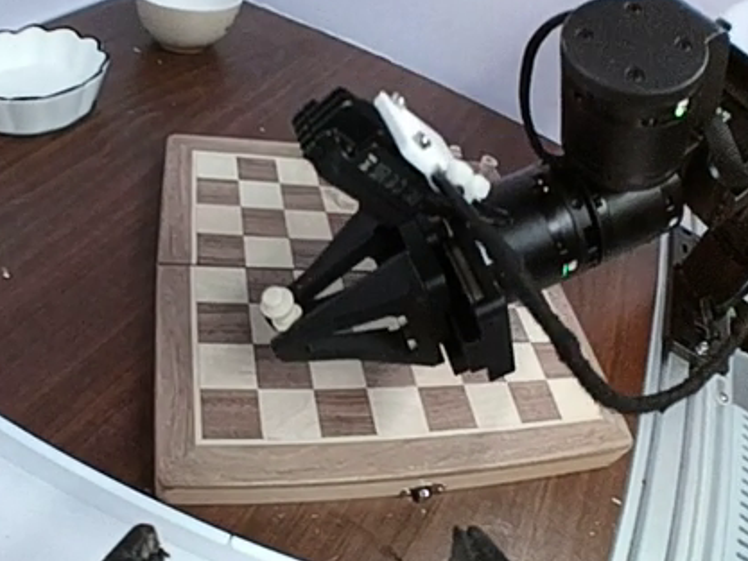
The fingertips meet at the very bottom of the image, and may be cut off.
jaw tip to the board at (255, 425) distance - 209 millimetres
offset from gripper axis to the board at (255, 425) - left: 27 millimetres, then down: 119 millimetres
